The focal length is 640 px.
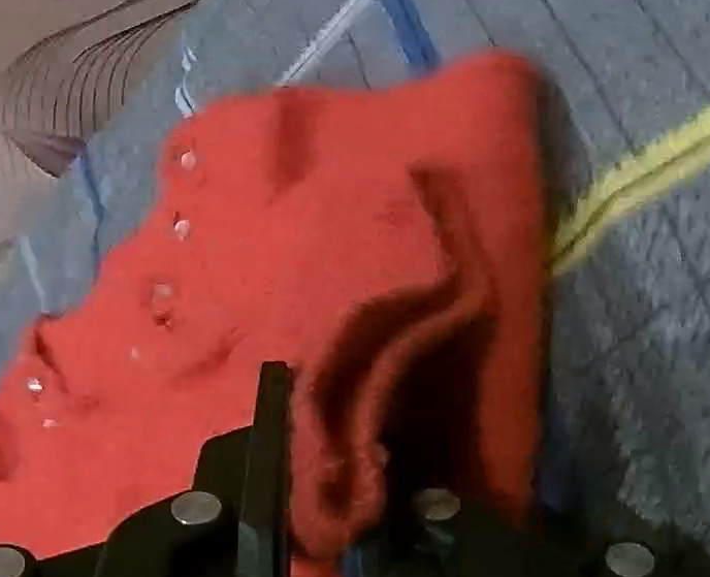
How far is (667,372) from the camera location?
8.6 cm

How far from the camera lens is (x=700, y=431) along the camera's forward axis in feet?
0.263

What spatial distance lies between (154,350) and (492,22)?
0.149 meters

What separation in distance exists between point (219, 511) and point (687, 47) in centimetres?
10.4

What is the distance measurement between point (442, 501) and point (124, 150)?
267mm

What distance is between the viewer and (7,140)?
1.113 feet

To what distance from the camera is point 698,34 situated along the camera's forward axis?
0.302 ft

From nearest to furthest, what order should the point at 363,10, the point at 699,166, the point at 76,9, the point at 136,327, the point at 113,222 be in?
the point at 699,166 < the point at 363,10 < the point at 136,327 < the point at 76,9 < the point at 113,222

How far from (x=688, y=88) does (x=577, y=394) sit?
5.4cm

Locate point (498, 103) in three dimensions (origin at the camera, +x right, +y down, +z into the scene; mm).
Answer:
(26, -32, 108)

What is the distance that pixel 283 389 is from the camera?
0.329 ft

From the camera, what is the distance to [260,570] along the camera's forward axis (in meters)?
0.072

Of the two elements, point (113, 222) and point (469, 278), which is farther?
point (113, 222)

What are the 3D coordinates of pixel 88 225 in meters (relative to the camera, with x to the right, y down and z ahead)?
(-0.144, -0.032, 0.323)

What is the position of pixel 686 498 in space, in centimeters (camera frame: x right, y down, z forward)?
(4.7, 3.1, 7.9)

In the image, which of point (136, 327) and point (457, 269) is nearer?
point (457, 269)

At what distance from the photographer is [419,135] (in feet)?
0.390

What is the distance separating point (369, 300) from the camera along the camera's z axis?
10.2 cm

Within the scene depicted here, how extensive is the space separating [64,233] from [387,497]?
1.047 ft

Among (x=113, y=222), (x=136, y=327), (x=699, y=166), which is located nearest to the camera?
(x=699, y=166)

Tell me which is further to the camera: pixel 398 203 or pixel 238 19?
pixel 238 19

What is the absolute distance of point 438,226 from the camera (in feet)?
0.346
